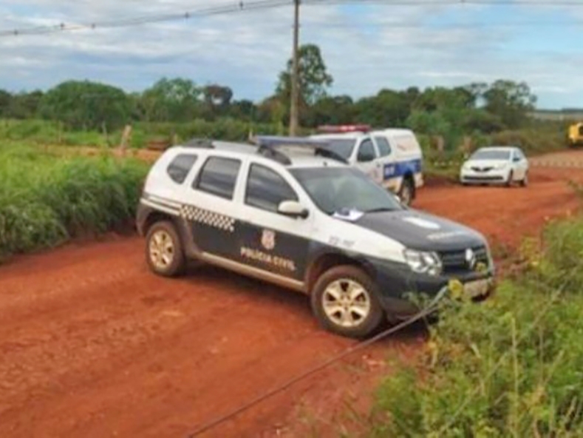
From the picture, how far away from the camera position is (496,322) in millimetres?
5406

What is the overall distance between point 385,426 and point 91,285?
6.22 metres

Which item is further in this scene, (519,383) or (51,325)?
(51,325)

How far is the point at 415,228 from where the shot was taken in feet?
28.6

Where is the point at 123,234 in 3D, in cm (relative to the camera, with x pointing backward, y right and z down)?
(-1423, -288, 26)

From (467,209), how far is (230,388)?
531 inches

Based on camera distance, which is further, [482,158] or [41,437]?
[482,158]

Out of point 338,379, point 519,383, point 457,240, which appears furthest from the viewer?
point 457,240

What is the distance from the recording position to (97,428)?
592 cm

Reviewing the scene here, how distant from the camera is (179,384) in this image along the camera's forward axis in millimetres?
6844

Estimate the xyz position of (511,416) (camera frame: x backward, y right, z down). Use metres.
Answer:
(-4.10, 1.08, 0.97)

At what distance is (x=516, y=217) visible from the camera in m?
18.2

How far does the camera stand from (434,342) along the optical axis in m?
5.49

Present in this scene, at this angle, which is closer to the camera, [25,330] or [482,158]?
[25,330]

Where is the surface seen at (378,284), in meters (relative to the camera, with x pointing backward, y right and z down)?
(-8.23, 0.86, 0.65)

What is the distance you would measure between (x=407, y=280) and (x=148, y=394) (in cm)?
283

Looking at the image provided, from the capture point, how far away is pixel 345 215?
8820mm

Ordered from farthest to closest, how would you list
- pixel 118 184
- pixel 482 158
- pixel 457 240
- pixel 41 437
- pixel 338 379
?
pixel 482 158 > pixel 118 184 > pixel 457 240 > pixel 338 379 > pixel 41 437

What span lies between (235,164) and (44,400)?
13.8 feet

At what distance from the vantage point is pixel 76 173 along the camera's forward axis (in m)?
13.9

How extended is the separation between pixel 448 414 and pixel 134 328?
15.1 ft

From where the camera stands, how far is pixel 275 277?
9180 millimetres

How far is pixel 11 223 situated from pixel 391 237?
20.3 feet
